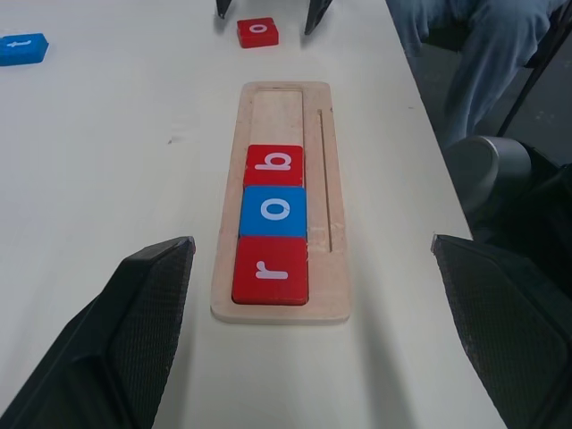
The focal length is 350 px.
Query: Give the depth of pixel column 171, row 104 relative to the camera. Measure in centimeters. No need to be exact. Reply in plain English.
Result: I'd estimate 23 centimetres.
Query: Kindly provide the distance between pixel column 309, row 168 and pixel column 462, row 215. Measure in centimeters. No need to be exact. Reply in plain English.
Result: About 8 centimetres apart.
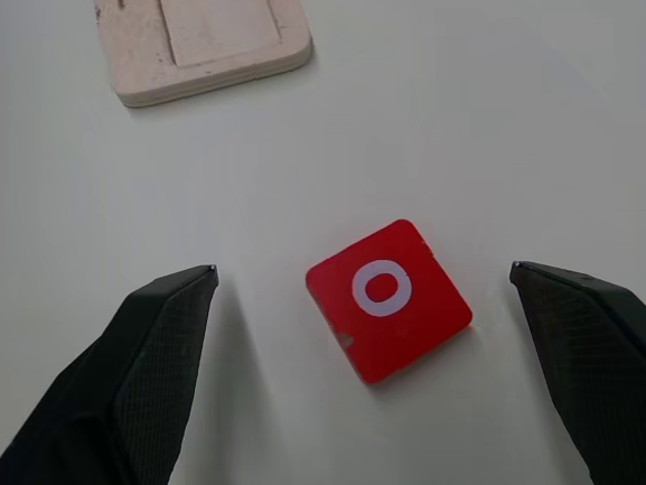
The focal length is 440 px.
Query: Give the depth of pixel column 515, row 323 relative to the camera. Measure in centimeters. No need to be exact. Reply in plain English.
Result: I'd estimate 12 centimetres.
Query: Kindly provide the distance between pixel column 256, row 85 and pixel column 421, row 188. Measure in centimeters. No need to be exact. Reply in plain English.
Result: About 6 centimetres apart.
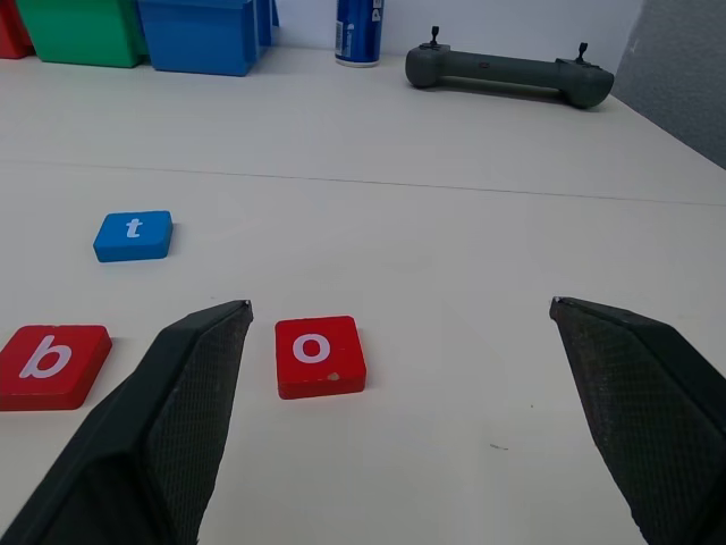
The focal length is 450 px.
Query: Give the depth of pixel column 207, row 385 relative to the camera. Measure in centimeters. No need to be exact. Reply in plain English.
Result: I'd estimate 8 centimetres.
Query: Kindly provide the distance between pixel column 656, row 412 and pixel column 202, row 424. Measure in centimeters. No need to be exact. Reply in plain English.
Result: About 7 centimetres apart.
